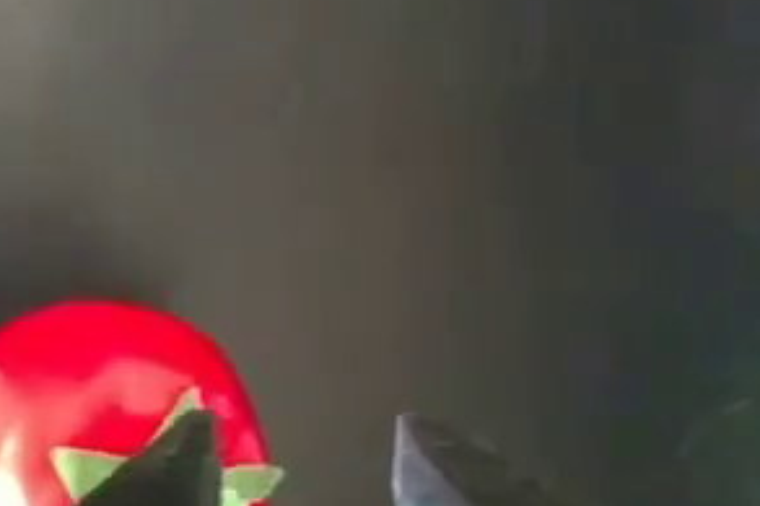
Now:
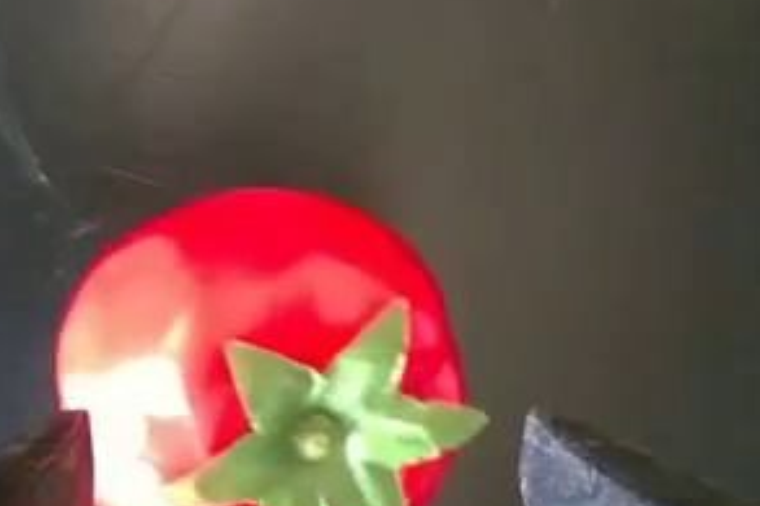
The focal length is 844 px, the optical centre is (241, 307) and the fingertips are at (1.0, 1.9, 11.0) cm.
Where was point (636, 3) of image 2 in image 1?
[362, 100]
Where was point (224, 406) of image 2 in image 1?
[58, 505]
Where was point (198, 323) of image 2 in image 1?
[26, 436]
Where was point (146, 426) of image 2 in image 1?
out of view
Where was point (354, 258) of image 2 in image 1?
[151, 354]
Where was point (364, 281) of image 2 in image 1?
[163, 373]
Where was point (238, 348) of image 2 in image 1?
[63, 453]
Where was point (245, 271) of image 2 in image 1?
[60, 383]
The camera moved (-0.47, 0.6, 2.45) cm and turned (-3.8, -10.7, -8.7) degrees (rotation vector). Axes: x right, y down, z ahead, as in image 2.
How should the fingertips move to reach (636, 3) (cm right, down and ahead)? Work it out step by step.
Same point in image 1: (362, 100)
Lens distortion: small
Without the rotation = (362, 100) rotated by (3.8, 10.7, 8.7) degrees = (570, 62)
Parallax in x = 570 − 636 = -66 px
Pixels from centre = 570 − 241 = 329 px
Depth = (focal length × move right − pixels from centre × move ahead) ÷ parallax = (844 × (-0.47) − 329 × 2.45) ÷ (-66) = (-396.68 − 806.05) ÷ (-66) = -1202.73 ÷ (-66) = 18.2 cm
Right of the camera = (x − centre x) × depth ÷ focal length = (636 − 241) × 18.2 ÷ 844 = 8.5 cm
Down from the camera = (y − centre y) × depth ÷ focal length = (3 − 307) × 18.2 ÷ 844 = -6.6 cm
From the fingertips = (right, down, depth) − fingertips = (8.5, -6.6, 18.2) − (1.0, 1.9, 11.0) = (7.5, -8.5, 7.2) cm
Between the fingers? no
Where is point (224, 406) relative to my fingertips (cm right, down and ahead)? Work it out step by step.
Same point in image 1: (58, 505)
Lens distortion: small
Without the rotation = (58, 505) rotated by (3.8, 10.7, 8.7) degrees = (197, 426)
Parallax in x = 197 − 224 = -27 px
Pixels from centre = 197 − 241 = -44 px
Depth = (focal length × move right − pixels from centre × move ahead) ÷ parallax = (844 × (-0.47) − (-44) × 2.45) ÷ (-27) = (-396.68 − (-107.8)) ÷ (-27) = -288.88 ÷ (-27) = 10.7 cm
Right of the camera = (x − centre x) × depth ÷ focal length = (224 − 241) × 10.7 ÷ 844 = -0.2 cm
Down from the camera = (y − centre y) × depth ÷ focal length = (406 − 307) × 10.7 ÷ 844 = 1.3 cm
From the fingertips = (right, down, depth) − fingertips = (-0.2, 1.3, 10.7) − (1.0, 1.9, 11.0) = (-1.2, -0.6, -0.3) cm
Between the fingers? yes
